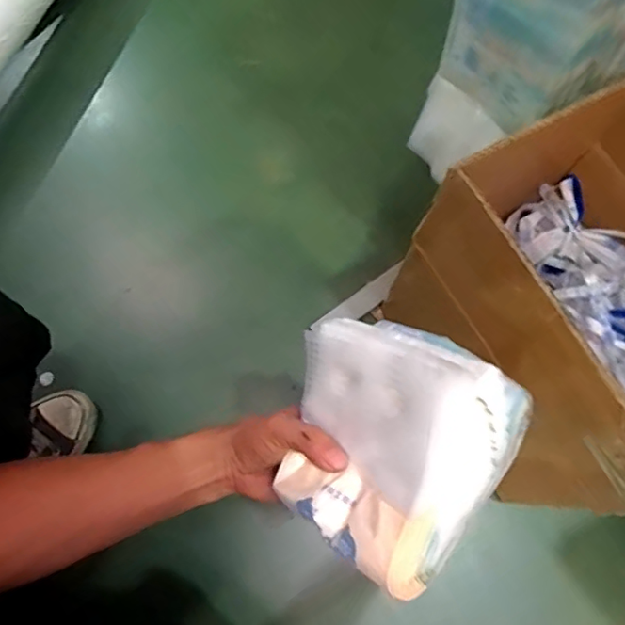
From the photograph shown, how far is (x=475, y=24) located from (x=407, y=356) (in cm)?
35.7

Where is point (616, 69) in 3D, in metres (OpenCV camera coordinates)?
(0.306, -0.244, 0.548)

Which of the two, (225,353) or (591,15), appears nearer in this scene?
(591,15)

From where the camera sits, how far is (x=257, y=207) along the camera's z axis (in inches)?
35.96

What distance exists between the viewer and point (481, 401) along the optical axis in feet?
1.15

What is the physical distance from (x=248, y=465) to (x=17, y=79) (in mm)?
848

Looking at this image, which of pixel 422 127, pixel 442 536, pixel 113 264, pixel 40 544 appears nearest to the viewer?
pixel 442 536

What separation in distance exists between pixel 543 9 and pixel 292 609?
0.74 m

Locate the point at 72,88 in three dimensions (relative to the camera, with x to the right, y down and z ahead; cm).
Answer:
(-41.4, -38.8, 94.3)

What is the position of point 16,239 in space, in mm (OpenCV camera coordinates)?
(-490, -121, 905)

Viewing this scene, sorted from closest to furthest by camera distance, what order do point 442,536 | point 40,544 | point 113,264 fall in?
point 442,536 → point 40,544 → point 113,264

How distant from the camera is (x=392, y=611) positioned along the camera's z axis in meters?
0.73

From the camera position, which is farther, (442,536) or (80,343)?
(80,343)

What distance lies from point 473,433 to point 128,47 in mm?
915

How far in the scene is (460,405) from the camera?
0.34 m

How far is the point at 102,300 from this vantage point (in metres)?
0.85

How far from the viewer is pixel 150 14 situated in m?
1.01

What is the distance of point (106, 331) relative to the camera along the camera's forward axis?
835 millimetres

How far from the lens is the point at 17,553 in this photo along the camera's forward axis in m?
0.39

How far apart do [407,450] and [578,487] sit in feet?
0.94

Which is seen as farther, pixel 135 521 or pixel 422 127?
pixel 422 127

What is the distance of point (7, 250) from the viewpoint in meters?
0.90

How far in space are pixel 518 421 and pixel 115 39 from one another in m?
0.99
